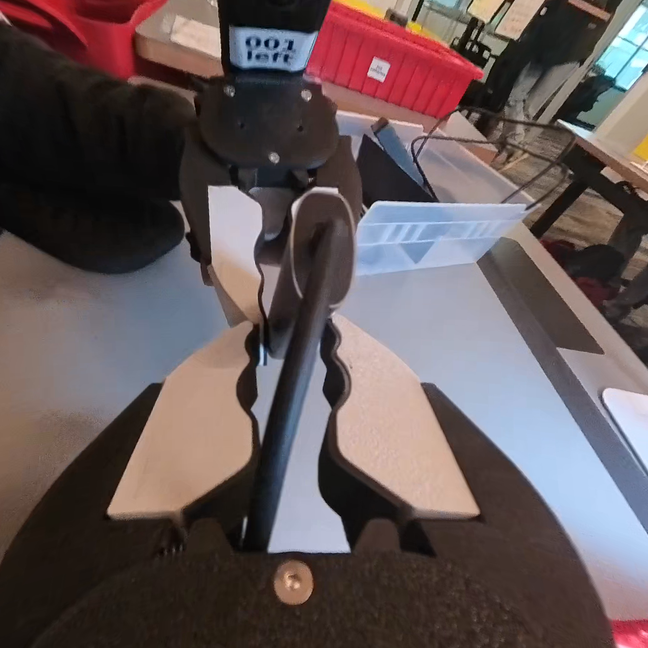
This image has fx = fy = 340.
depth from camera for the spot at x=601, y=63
Estimated at 4737 mm.

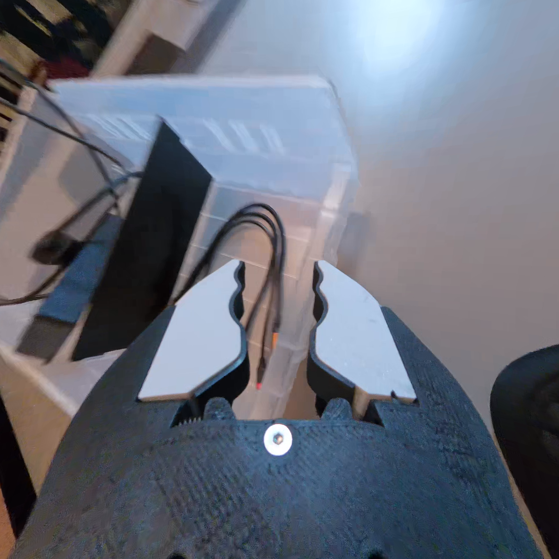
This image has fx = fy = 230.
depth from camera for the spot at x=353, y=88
Estimated at 215 mm.

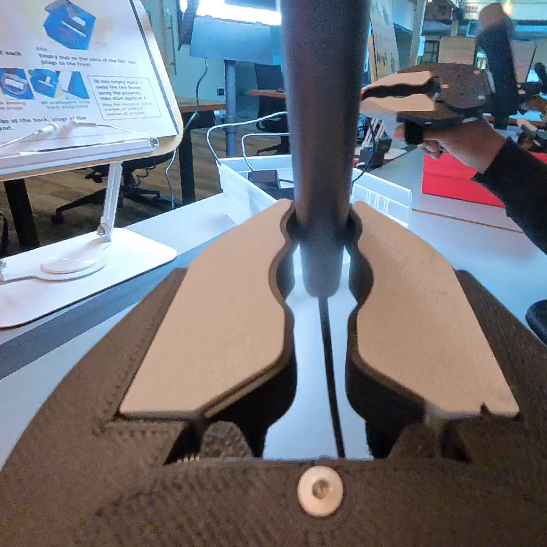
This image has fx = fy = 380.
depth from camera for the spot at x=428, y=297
Estimated at 83 mm.

